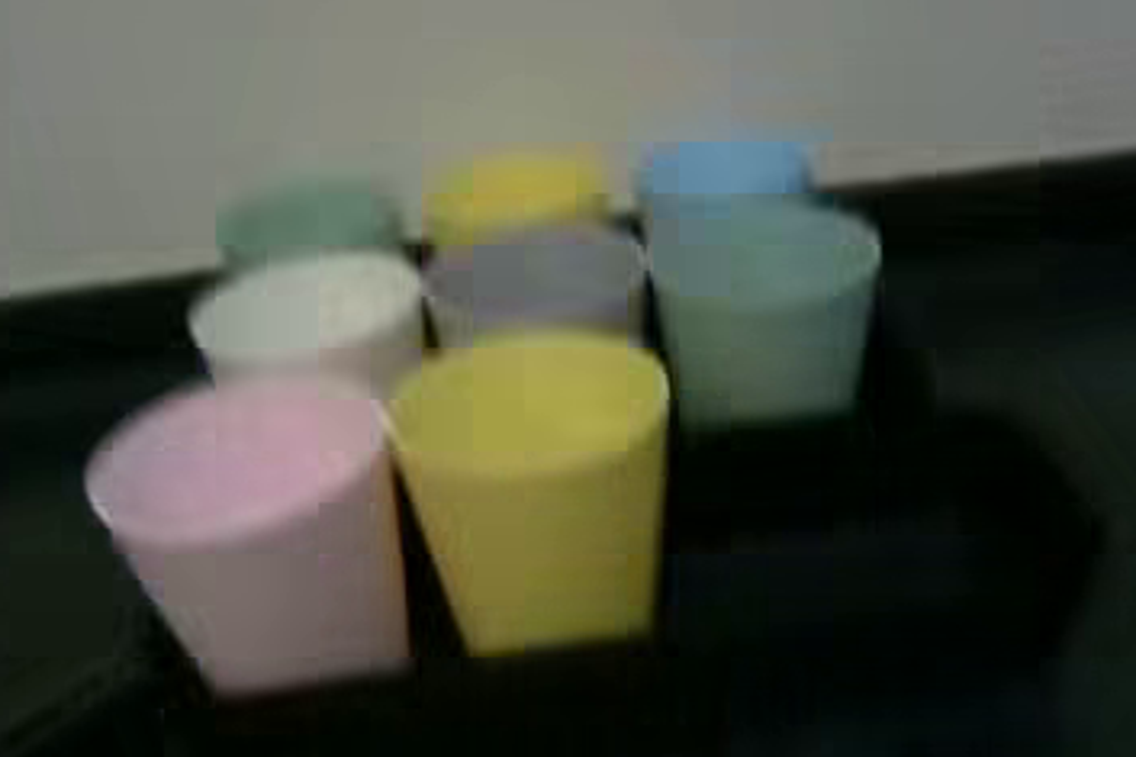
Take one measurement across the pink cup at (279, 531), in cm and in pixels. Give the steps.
Actual size ≈ 6.5 cm
Opposite edges: (128, 558), (394, 511)
Size in the image = √((394 - 128)² + (558 - 511)²) = 270 px
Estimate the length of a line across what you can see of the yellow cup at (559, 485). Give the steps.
Actual size ≈ 6.3 cm
Opposite edges: (415, 505), (664, 472)
Size in the image = √((664 - 415)² + (505 - 472)²) = 251 px
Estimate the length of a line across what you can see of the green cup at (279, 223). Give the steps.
Actual size ≈ 8.0 cm
Opposite edges: (216, 232), (398, 209)
Size in the image = √((398 - 216)² + (232 - 209)²) = 183 px
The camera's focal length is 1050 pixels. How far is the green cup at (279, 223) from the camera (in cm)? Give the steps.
Distance from the camera = focal length × actual size / size in the image = 1050 × 8.0 / 183 = 45.9 cm
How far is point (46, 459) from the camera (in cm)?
47.4
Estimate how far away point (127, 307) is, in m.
0.536
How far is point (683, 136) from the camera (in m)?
0.541
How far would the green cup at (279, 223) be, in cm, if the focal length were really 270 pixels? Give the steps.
Distance from the camera = focal length × actual size / size in the image = 270 × 8.0 / 183 = 11.8 cm
